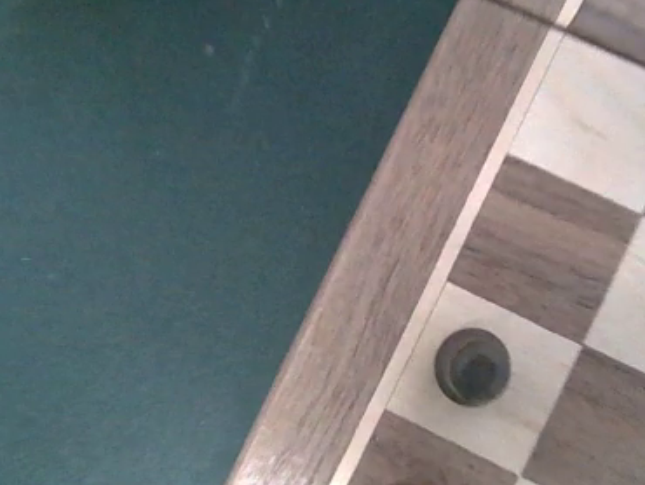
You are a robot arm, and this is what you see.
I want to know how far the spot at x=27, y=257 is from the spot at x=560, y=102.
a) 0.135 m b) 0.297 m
a) 0.135 m
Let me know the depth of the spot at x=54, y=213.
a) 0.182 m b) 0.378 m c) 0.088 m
a) 0.182 m
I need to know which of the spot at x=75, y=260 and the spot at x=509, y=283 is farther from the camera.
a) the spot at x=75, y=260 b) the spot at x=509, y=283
a) the spot at x=75, y=260
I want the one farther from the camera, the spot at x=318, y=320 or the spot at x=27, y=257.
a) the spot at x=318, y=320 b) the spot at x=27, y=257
b) the spot at x=27, y=257
